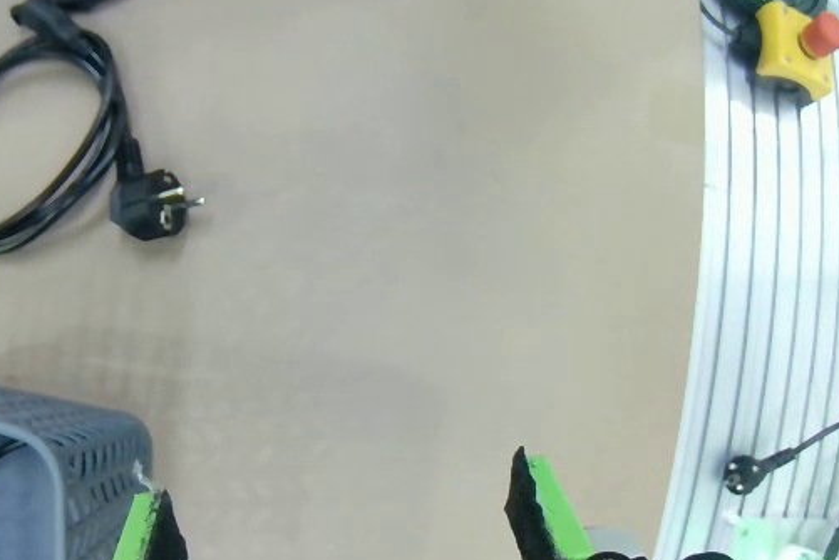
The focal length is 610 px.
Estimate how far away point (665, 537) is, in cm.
46.9
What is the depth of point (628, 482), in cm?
32.8
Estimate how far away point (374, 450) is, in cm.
33.3
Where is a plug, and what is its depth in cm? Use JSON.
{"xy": [149, 203], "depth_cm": 30.7}
